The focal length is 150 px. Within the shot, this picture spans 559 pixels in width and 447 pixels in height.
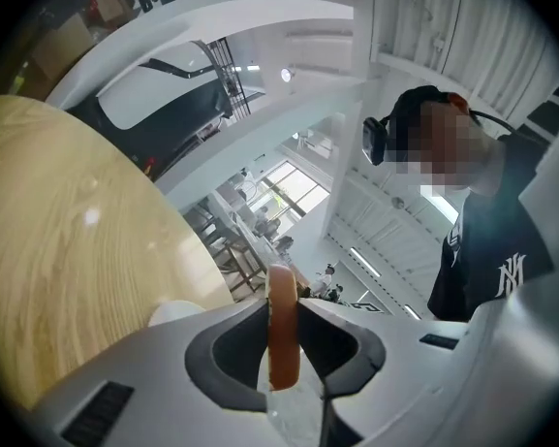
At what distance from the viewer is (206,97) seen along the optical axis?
0.771 metres

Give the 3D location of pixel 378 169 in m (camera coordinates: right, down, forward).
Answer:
(1.547, -0.858, 1.962)

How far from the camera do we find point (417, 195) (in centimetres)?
162.7

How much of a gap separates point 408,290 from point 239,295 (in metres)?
4.430

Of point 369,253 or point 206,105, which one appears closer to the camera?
point 206,105

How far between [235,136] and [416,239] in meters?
3.167

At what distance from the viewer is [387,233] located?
2.729m

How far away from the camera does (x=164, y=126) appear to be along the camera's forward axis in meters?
0.720

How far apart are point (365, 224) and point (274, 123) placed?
10.585ft

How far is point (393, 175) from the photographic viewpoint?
179.8 centimetres

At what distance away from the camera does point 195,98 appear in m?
0.732

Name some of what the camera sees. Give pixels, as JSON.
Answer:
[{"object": "crust", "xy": [282, 330]}]

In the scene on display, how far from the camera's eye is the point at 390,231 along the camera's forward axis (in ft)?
8.478

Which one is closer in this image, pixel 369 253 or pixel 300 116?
pixel 300 116

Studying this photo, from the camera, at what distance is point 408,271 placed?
2.753m

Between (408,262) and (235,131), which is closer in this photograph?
(235,131)

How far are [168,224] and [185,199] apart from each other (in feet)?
1.926

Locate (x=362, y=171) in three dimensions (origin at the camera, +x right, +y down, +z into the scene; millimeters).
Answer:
(1446, -916, 2265)
